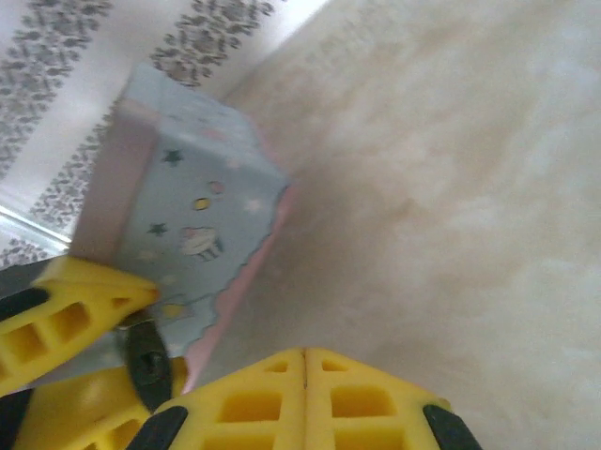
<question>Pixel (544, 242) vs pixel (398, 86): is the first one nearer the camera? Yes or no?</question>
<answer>yes</answer>
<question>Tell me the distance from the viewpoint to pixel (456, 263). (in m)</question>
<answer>0.141</answer>
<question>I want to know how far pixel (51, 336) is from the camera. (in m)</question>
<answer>0.107</answer>
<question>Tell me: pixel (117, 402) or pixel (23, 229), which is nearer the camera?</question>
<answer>pixel (117, 402)</answer>
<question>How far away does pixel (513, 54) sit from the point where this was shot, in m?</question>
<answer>0.176</answer>
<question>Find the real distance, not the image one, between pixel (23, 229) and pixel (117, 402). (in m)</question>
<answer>0.804</answer>
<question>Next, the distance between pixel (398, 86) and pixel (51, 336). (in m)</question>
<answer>0.219</answer>
